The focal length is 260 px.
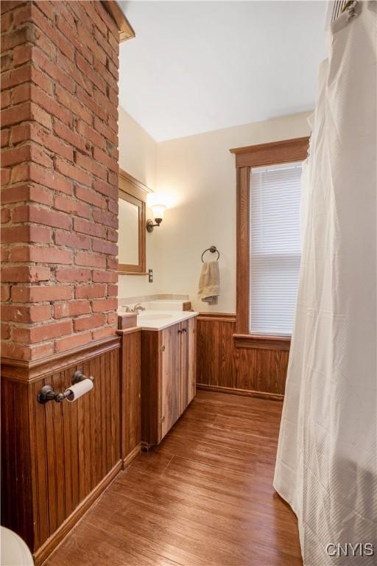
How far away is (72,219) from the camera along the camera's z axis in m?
1.17

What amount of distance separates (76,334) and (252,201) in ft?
6.79

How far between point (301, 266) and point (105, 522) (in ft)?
5.00

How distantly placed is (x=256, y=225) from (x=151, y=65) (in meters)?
1.54

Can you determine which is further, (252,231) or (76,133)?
(252,231)

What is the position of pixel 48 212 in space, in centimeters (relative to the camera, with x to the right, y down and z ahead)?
(-57, -29, 104)

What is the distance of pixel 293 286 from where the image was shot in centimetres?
244

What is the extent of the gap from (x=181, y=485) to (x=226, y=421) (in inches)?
29.2

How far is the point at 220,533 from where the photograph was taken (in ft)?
3.76

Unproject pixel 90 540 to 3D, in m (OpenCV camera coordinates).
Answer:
(-0.42, 1.11, 1.10)

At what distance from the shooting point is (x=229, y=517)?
1221mm

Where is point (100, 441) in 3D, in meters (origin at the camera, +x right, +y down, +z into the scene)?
(-0.46, 0.83, 1.34)

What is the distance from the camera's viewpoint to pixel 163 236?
2.89m

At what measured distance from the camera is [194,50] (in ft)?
5.60

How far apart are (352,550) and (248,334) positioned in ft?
5.79

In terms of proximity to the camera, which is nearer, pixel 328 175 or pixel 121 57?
pixel 328 175

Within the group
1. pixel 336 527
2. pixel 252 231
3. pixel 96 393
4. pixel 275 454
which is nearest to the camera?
pixel 336 527

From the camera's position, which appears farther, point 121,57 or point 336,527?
point 121,57

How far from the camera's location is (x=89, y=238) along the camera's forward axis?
127 centimetres

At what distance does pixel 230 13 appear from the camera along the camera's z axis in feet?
4.84

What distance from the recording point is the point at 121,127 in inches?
87.3

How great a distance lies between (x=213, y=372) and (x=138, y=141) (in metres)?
2.44

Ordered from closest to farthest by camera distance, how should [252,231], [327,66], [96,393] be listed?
[327,66] → [96,393] → [252,231]
